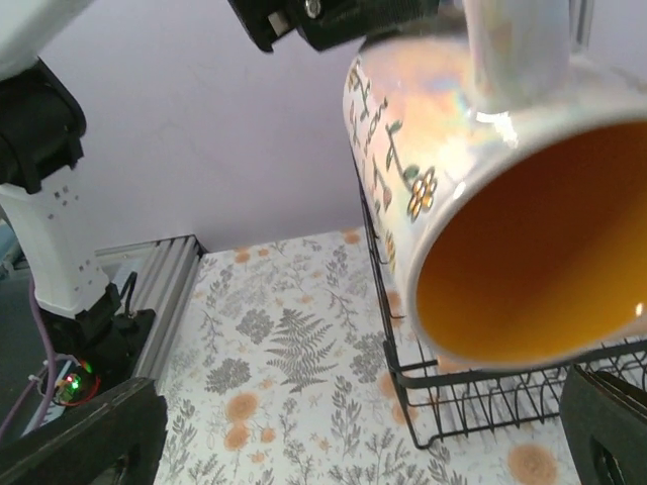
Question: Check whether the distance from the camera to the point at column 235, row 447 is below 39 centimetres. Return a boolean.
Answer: False

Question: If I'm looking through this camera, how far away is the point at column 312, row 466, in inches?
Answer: About 18.5 inches

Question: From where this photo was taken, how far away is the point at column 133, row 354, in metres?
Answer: About 0.656 metres

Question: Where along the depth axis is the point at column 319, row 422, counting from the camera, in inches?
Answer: About 20.0 inches

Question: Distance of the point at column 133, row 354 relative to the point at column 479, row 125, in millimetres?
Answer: About 668 millimetres

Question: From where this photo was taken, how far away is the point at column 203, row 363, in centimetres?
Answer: About 62.6 centimetres

